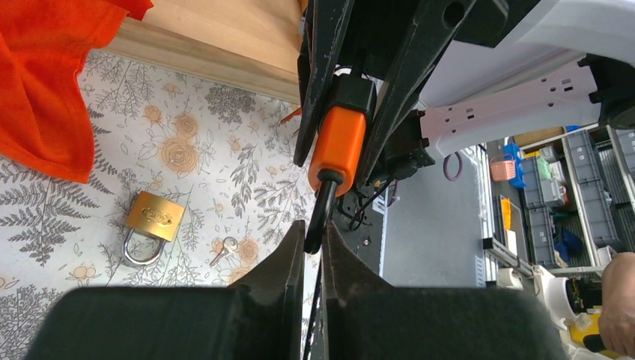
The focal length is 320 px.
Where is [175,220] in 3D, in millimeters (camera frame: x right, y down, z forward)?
(-153, 39, 342)

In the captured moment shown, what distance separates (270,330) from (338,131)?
3.72 inches

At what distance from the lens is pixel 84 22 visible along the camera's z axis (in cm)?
29.9

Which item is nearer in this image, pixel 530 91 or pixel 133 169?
pixel 133 169

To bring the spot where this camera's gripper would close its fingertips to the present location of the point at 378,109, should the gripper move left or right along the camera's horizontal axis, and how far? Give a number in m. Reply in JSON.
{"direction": "right", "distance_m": 0.028}

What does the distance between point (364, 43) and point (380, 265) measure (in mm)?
436

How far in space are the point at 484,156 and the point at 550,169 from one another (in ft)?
10.934

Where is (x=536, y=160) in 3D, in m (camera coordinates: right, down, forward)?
(2.458, -0.263, 3.608)

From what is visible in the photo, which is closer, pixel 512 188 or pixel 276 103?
pixel 276 103

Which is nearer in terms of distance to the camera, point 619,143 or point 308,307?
point 308,307

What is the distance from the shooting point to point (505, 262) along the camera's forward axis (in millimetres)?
861

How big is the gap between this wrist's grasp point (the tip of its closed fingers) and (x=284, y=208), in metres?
0.313

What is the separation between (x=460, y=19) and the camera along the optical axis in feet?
0.427

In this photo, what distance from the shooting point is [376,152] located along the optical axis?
0.469 ft

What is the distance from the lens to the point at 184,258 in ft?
1.154

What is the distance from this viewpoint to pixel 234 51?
468 millimetres

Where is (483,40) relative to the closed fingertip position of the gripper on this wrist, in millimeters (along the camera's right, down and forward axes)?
(128, -129, 96)

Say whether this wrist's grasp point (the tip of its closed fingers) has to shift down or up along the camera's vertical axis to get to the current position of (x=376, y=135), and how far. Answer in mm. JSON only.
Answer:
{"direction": "up", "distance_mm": 40}

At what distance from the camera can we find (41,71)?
308 mm

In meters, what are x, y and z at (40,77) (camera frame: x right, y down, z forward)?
(-0.268, -0.102, 0.306)

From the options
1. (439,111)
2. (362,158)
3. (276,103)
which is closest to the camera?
(362,158)

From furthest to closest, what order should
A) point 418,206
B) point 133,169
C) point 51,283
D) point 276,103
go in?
point 418,206
point 276,103
point 133,169
point 51,283

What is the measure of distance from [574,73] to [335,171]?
0.392 metres

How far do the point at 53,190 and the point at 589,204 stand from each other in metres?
4.216

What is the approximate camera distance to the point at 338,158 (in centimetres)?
12.6

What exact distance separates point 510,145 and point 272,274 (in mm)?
4173

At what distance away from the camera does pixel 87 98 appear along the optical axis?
0.333m
